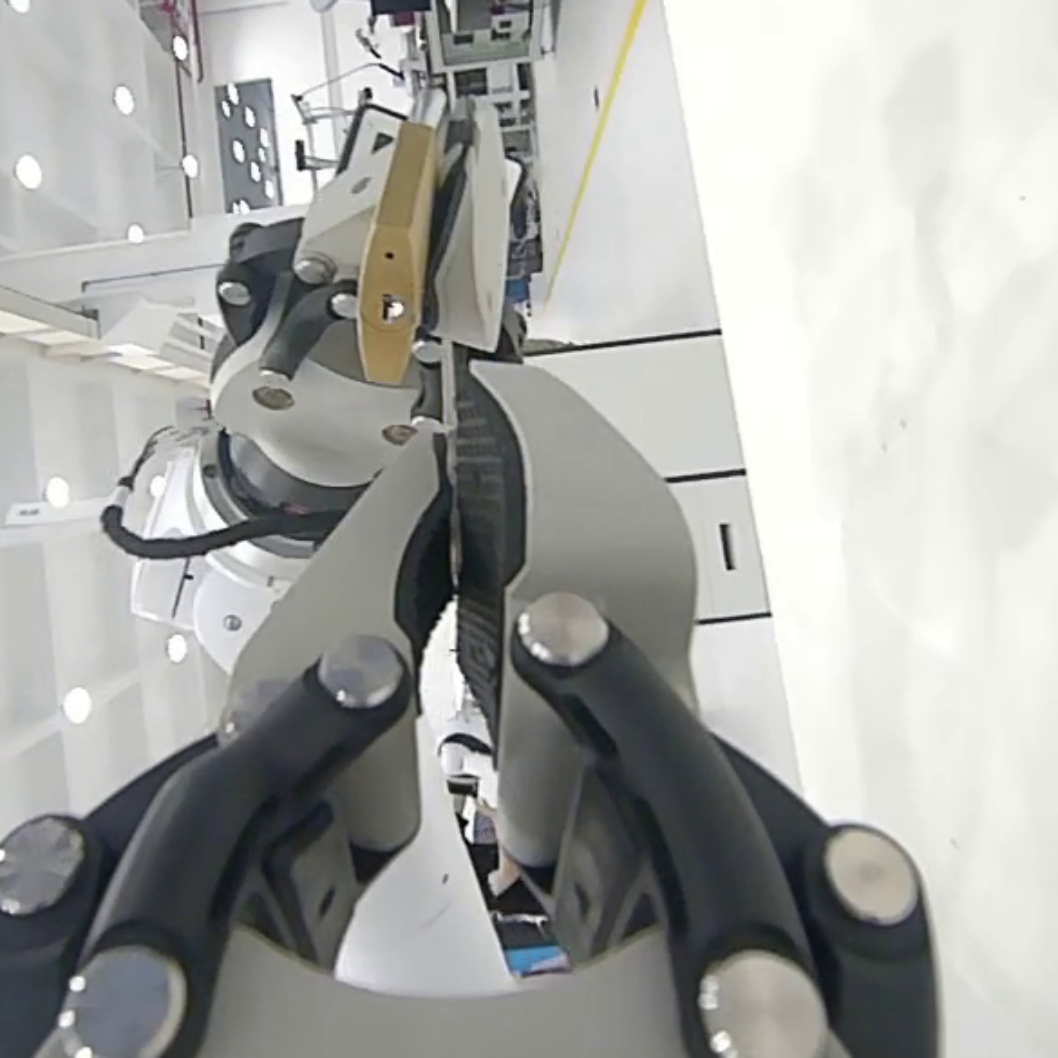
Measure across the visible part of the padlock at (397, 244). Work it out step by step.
Physical size: about 5.5 cm
Edges: (378, 381), (415, 121)
Size in the image = sqrt((415 - 378)^2 + (381 - 121)^2) = 263 px
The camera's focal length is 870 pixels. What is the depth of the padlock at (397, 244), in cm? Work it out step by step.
Depth = focal length * physical size / size in the image = 870 * 5.5 / 263 = 18.2 cm
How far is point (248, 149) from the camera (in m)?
5.534
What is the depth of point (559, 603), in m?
0.090
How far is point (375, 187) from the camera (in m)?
0.196
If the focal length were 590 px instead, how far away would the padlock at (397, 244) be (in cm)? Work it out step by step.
Depth = focal length * physical size / size in the image = 590 * 5.5 / 263 = 12.3 cm
